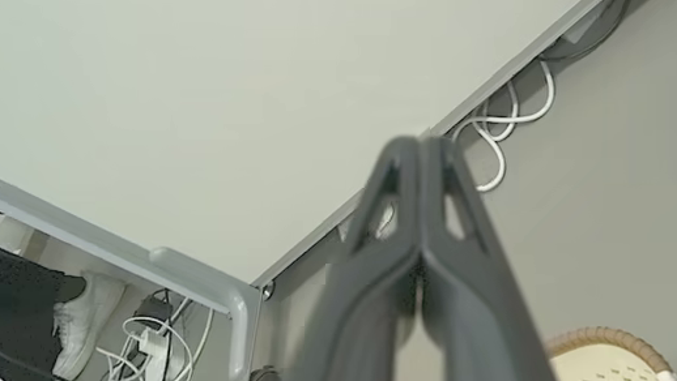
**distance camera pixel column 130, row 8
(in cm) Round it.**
76 centimetres, roughly.

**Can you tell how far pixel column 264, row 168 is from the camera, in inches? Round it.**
It's 37 inches away.

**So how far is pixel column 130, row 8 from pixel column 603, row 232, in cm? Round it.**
Estimated: 59 centimetres.

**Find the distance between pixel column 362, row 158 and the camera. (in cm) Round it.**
Estimated at 91 centimetres.

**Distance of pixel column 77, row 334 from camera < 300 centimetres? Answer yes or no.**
Yes.

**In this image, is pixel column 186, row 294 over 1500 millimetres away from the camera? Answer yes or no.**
No.

